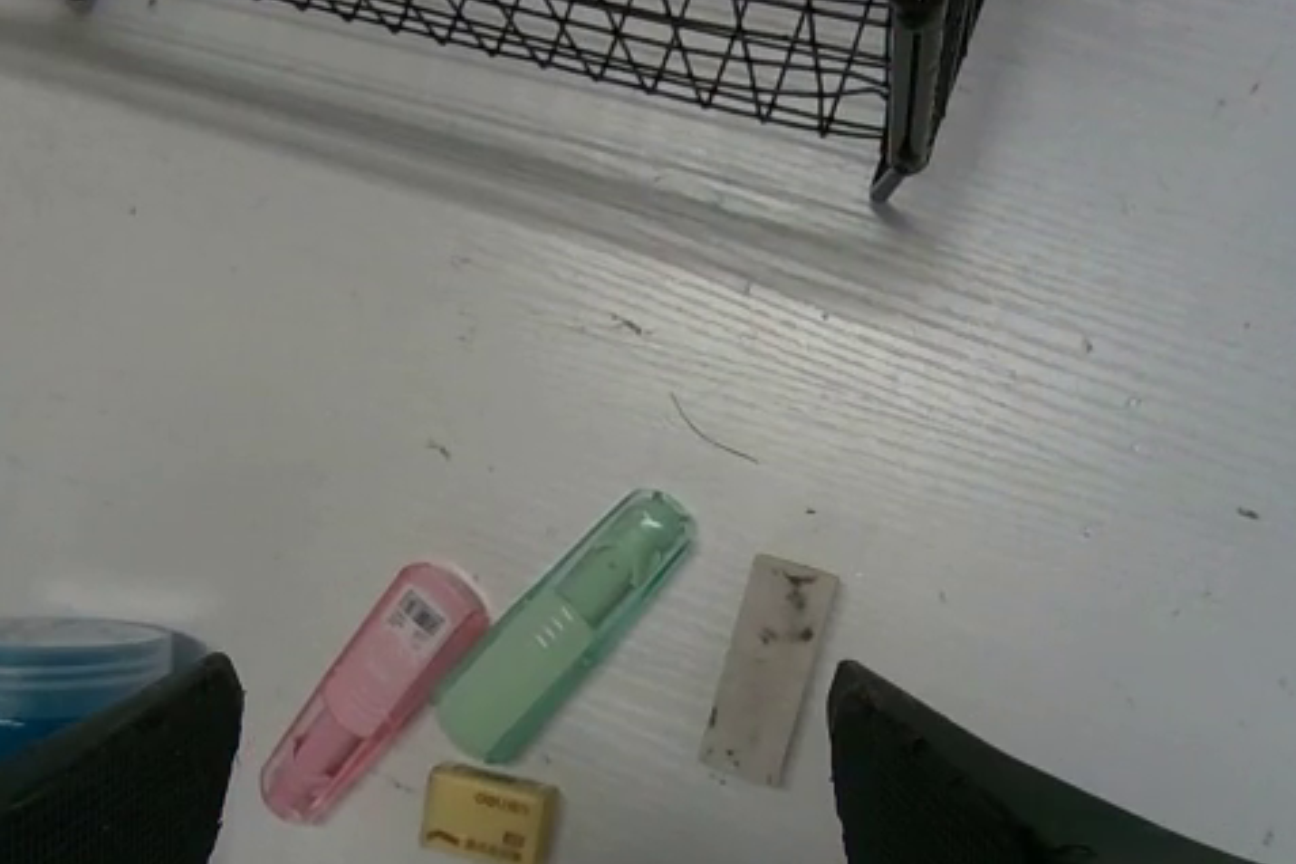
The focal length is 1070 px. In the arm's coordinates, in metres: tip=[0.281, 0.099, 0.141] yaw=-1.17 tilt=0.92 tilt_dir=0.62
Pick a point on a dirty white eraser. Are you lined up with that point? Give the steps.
Dirty white eraser: pixel (770, 667)
Going straight down, the gripper lands at: (691, 632)
Error right in the image ≈ 0.020 m
Error up in the image ≈ -0.009 m
Image right, in the arm's axes = (cos(yaw), sin(yaw)) = (cos(-1.17), sin(-1.17)) = (0.390, -0.921)
Image up, in the arm's axes = (-sin(yaw), cos(yaw)) = (0.921, 0.390)
Move = error right * image right + error up * image up = 0.020 * (0.390, -0.921) + (-0.009) * (0.921, 0.390) = (0.000, -0.022) m
New position = tip + move = (0.281, 0.099) + (0.000, -0.022) = (0.281, 0.077) m
Length of the move = sqrt(0.000^2 + (-0.022)^2) = 0.022 m
Lined up (within 0.02 m)? 0.022 >= 0.02, so no
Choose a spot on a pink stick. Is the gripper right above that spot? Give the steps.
Pink stick: pixel (368, 691)
Going straight down, the gripper lands at: (691, 632)
Error right in the image ≈ -0.086 m
Error up in the image ≈ -0.018 m
Image right, in the arm's axes = (cos(yaw), sin(yaw)) = (cos(-1.17), sin(-1.17)) = (0.390, -0.921)
Image up, in the arm's axes = (-sin(yaw), cos(yaw)) = (0.921, 0.390)
Move = error right * image right + error up * image up = -0.086 * (0.390, -0.921) + (-0.018) * (0.921, 0.390) = (-0.050, 0.072) m
New position = tip + move = (0.281, 0.099) + (-0.050, 0.072) = (0.231, 0.171) m
Length of the move = sqrt((-0.050)^2 + 0.072^2) = 0.088 m
Lined up (within 0.02 m)? 0.088 >= 0.02, so no
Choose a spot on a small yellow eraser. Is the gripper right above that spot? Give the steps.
Small yellow eraser: pixel (490, 816)
Going straight down, the gripper lands at: (691, 632)
Error right in the image ≈ -0.051 m
Error up in the image ≈ -0.049 m
Image right, in the arm's axes = (cos(yaw), sin(yaw)) = (cos(-1.17), sin(-1.17)) = (0.390, -0.921)
Image up, in the arm's axes = (-sin(yaw), cos(yaw)) = (0.921, 0.390)
Move = error right * image right + error up * image up = -0.051 * (0.390, -0.921) + (-0.049) * (0.921, 0.390) = (-0.065, 0.028) m
New position = tip + move = (0.281, 0.099) + (-0.065, 0.028) = (0.216, 0.127) m
Length of the move = sqrt((-0.065)^2 + 0.028^2) = 0.071 m
Lined up (within 0.02 m)? 0.071 >= 0.02, so no
